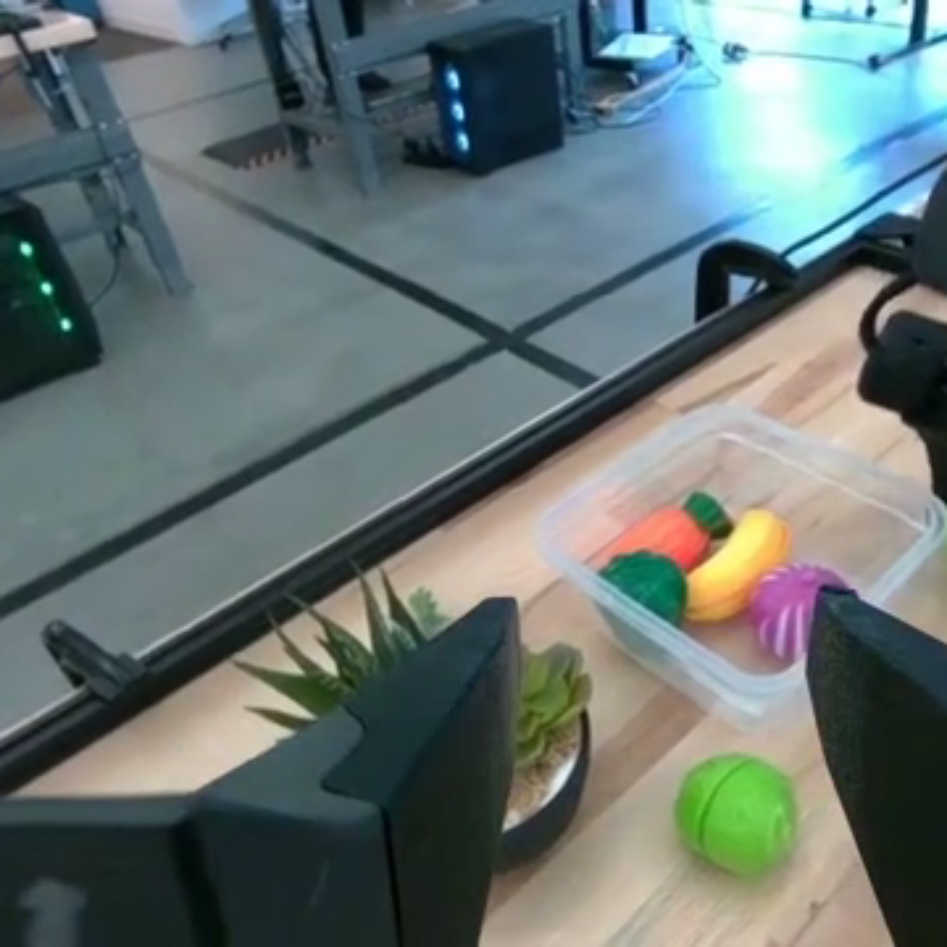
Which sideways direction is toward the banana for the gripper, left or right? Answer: Right.
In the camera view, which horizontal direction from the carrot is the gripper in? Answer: Left.
